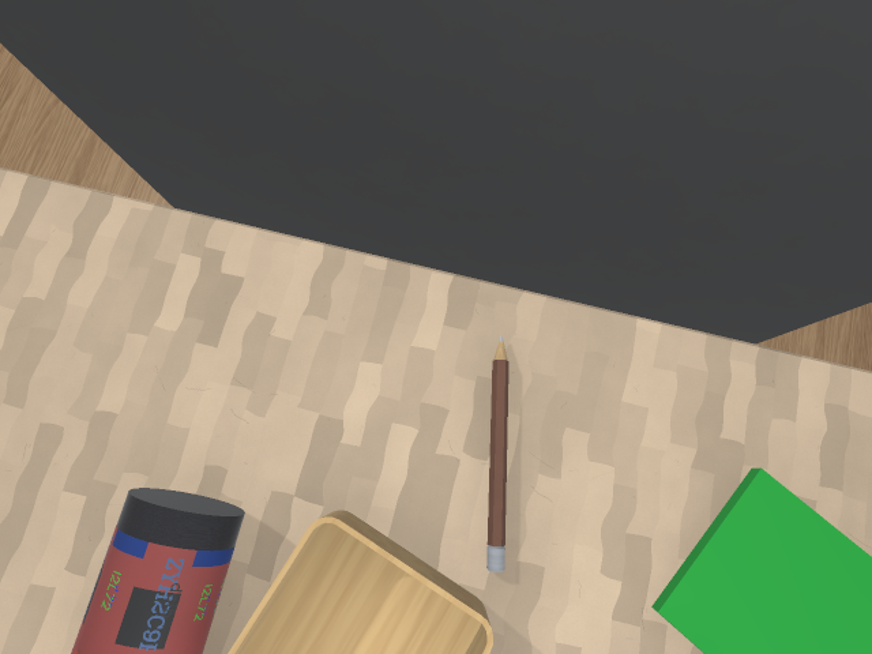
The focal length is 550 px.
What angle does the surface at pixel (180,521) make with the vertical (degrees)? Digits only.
70
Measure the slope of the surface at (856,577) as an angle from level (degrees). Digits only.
0
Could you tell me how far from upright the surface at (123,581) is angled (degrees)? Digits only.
77
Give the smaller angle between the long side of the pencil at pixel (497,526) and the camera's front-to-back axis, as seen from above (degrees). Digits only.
4
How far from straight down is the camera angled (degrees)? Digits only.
13
